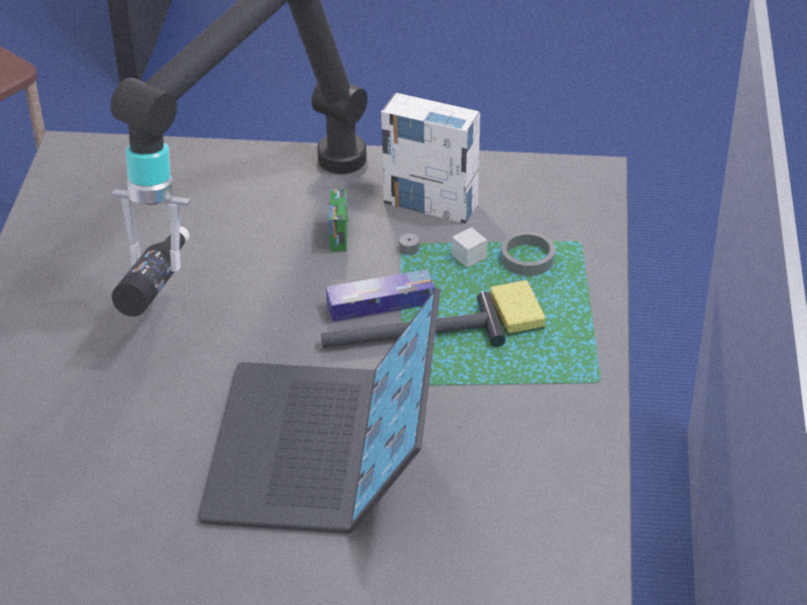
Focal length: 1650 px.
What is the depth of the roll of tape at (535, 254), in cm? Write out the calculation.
Actual size: about 9.1 cm
Edge pixels: (501, 254), (554, 254)
Size in the image = 554 - 501 = 53 px
Distance = focal length * actual size / size in the image = 1650 * 9.1 / 53 = 283.3 cm
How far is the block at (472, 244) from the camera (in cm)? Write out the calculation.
Actual size: about 6.7 cm
Edge pixels: (452, 255), (485, 239)
Size in the image = sqrt((485 - 452)^2 + (255 - 239)^2) = 37 px
Distance = focal length * actual size / size in the image = 1650 * 6.7 / 37 = 298.8 cm
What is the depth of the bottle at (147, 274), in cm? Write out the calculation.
Actual size: about 5.8 cm
Edge pixels: (134, 264), (163, 286)
Size in the image = sqrt((163 - 134)^2 + (286 - 264)^2) = 36 px
Distance = focal length * actual size / size in the image = 1650 * 5.8 / 36 = 265.8 cm
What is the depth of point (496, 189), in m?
3.02
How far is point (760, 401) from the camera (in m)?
2.46
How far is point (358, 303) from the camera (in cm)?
273.7
